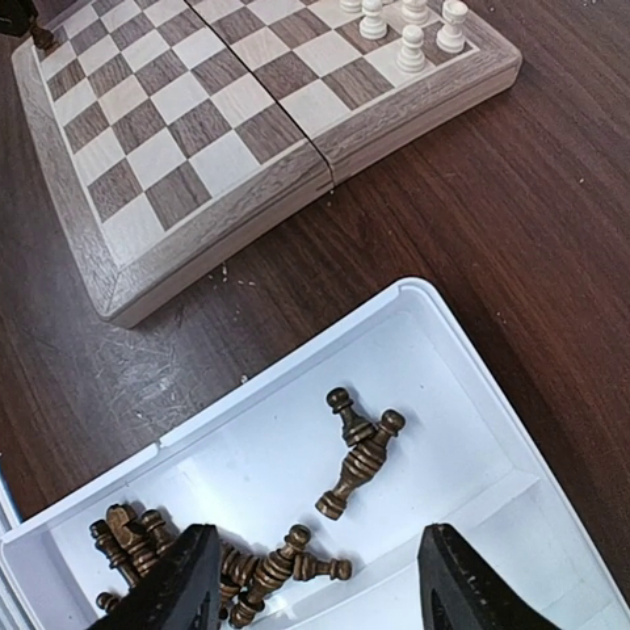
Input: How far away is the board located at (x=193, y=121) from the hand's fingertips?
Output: 0.225 meters
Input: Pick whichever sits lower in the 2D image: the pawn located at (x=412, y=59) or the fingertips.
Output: the fingertips
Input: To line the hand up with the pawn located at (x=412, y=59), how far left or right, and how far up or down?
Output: 0.052 meters right and 0.128 meters up
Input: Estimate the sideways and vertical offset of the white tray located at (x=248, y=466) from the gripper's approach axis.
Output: 0.034 meters left and 0.068 meters down
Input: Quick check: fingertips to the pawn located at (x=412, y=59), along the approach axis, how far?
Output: 0.188 meters
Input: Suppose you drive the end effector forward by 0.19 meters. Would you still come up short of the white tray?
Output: nope
